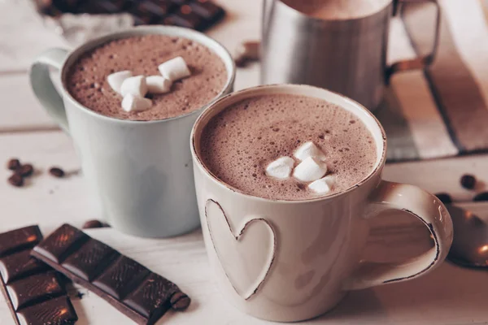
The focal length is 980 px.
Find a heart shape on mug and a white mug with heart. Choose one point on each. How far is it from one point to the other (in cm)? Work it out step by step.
Heart shape on mug: pixel (241, 249), depth ≈ 46.0 cm
White mug with heart: pixel (305, 231), depth ≈ 44.6 cm
Difference across the image ≈ 3.0 cm
Depth difference = 46.0 - 44.6 = 1.4 cm
Total distance = √(difference across the image² + depth difference²) = √(3.0² + 1.4²) = 3.3 cm
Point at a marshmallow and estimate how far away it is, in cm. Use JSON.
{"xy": [310, 170], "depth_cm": 45.5}
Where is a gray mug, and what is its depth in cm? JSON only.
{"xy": [131, 148], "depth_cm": 49.5}
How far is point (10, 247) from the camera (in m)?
0.527
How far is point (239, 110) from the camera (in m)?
0.496
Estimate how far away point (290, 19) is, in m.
0.575
